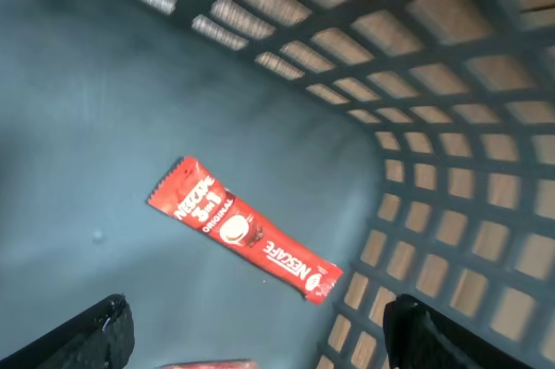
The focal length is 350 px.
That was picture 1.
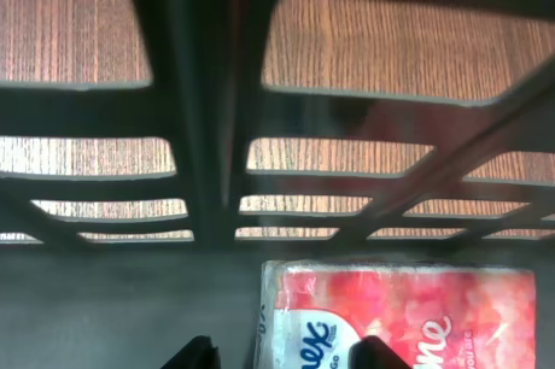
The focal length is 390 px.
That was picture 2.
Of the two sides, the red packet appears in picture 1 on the left.
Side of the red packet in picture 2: right.
